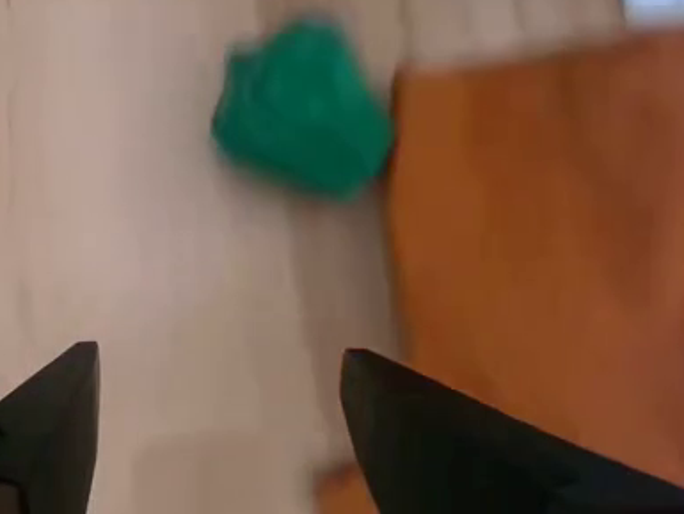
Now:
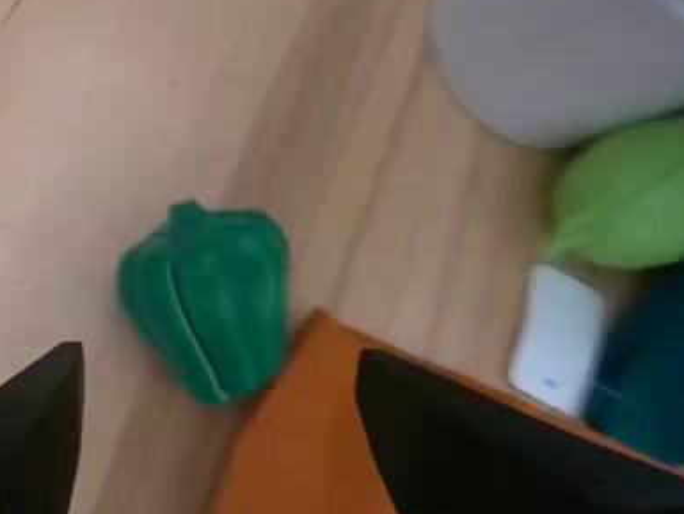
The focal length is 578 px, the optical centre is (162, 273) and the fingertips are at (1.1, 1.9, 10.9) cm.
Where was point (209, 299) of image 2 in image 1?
[301, 116]
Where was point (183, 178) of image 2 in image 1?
[219, 27]
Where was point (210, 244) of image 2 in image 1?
[269, 72]
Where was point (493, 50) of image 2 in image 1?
out of view
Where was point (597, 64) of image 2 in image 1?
out of view
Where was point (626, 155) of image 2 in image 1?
out of view
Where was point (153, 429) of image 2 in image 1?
[314, 242]
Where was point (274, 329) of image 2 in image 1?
[368, 109]
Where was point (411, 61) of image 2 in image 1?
out of view
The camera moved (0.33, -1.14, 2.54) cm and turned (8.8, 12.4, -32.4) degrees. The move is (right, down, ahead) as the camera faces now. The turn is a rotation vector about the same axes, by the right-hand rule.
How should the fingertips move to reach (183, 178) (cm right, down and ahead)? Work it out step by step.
Same point in image 1: (219, 27)
Lens distortion: small, but there's too little parallax to triangulate reliably
Depth ≈ 20.3 cm
Right of the camera = (x − centre x) × depth / focal length = (183 − 162) × 20.3 / 578 = 0.7 cm
Down from the camera = (y − centre y) × depth / focal length = (178 − 273) × 20.3 / 578 = -3.3 cm
Offset = (right, down, depth) − fingertips = (0.7, -3.3, 20.3) − (1.1, 1.9, 10.9) = (-0.4, -5.2, 9.4) cm
Between the fingers? no
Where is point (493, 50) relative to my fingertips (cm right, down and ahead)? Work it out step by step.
Same point in image 1: out of view, so can't triangulate
Depth ≈ 20.4 cm
Right of the camera ≈ 11.8 cm
Down from the camera ≈ -8.0 cm
Offset = (right, down, depth) − fingertips = (11.8, -8.0, 20.4) − (1.1, 1.9, 10.9) = (10.7, -9.9, 9.5) cm
Between the fingers? no
